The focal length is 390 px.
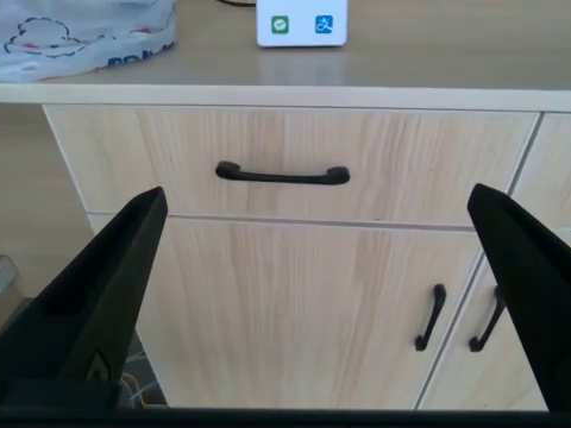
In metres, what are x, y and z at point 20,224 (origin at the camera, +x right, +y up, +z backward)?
(-0.700, -0.027, -1.031)

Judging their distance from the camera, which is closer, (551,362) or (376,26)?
(551,362)

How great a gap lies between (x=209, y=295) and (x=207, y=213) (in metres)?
0.139

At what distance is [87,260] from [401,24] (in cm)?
43.6

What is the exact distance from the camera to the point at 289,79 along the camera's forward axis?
0.307m

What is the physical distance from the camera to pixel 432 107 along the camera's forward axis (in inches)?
11.71

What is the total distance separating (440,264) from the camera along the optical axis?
0.425 meters

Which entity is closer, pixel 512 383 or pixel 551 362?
pixel 551 362

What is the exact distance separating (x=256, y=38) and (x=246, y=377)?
48.6 centimetres

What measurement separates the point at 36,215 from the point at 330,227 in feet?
3.029

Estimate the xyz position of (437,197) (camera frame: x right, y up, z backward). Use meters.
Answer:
(0.142, 0.015, -0.359)

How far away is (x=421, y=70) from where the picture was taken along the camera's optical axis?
31.8cm

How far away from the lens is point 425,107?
0.298 meters

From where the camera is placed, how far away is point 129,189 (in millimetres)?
364

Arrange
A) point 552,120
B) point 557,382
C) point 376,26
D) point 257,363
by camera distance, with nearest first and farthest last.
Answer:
point 557,382, point 552,120, point 376,26, point 257,363

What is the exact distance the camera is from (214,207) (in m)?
0.377

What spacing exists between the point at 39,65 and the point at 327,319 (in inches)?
15.98

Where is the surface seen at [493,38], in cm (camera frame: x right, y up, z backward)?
(21.2, 17.9, -38.8)

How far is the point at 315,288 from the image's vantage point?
0.463 meters

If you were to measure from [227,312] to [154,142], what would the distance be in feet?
0.840

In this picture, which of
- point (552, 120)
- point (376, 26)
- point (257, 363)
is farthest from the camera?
point (257, 363)

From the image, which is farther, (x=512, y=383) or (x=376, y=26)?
(x=512, y=383)

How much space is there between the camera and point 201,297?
0.481m
